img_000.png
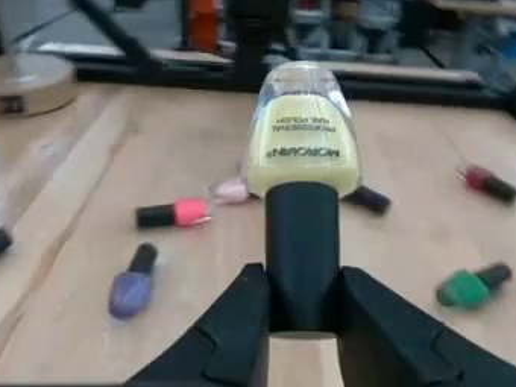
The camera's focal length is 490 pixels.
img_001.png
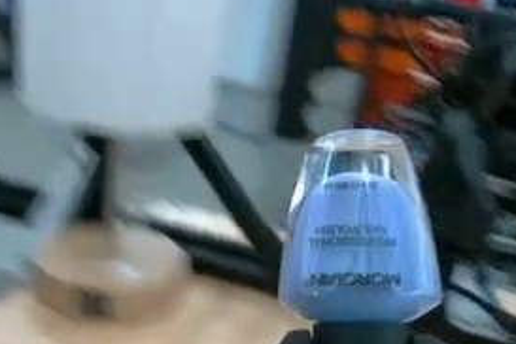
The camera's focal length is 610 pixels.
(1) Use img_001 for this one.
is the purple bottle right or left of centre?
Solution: Right
